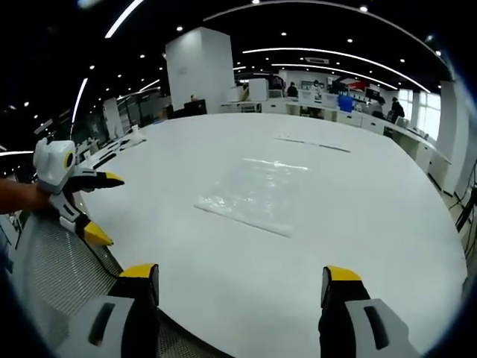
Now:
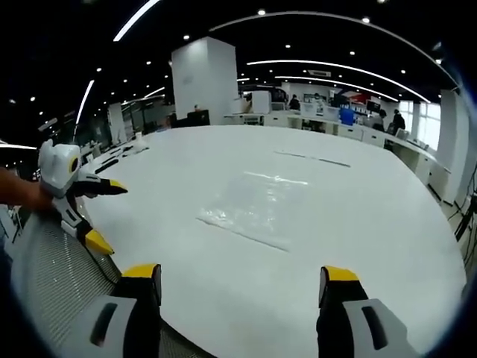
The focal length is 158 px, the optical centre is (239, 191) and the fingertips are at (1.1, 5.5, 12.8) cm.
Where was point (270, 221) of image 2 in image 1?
[269, 207]
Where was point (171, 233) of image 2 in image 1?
[170, 223]
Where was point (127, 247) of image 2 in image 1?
[126, 240]
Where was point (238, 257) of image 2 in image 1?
[238, 245]
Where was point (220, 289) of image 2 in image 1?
[219, 279]
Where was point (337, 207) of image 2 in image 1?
[338, 193]
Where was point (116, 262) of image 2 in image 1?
[115, 255]
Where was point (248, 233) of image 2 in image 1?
[248, 220]
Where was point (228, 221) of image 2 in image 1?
[226, 208]
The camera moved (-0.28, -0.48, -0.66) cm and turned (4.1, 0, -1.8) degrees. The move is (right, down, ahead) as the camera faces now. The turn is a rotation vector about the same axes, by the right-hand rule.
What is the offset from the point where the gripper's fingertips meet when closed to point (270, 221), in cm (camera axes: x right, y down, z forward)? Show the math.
Match in image 1: (269, 207)
Lens distortion: small
With the camera's turn undone = (269, 207) rotated by (-4.1, 0, 1.8) degrees = (269, 219)
Shift in y = 219 - 221 = -2 px, too small to triangulate
Depth ≈ 26.2 cm
Right of the camera ≈ 5.3 cm
Down from the camera ≈ 5.2 cm
From the fingertips = (right, down, depth) - fingertips = (5.3, 5.2, 26.2) - (1.1, 5.5, 12.8) = (4.2, -0.3, 13.4) cm
Would closing now pinch that exact spot? no
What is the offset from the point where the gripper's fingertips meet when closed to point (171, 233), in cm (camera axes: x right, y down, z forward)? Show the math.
Match in image 1: (170, 223)
Lens distortion: small
With the camera's turn undone = (170, 223) rotated by (-4.1, 0, 1.8) degrees = (168, 233)
Shift in x = 168 - 171 = -3 px, too small to triangulate
Depth ≈ 24.6 cm
Right of the camera ≈ -11.5 cm
Down from the camera ≈ 7.3 cm
From the fingertips = (right, down, depth) - fingertips = (-11.5, 7.3, 24.6) - (1.1, 5.5, 12.8) = (-12.6, 1.8, 11.8) cm
Would closing now pinch that exact spot? no
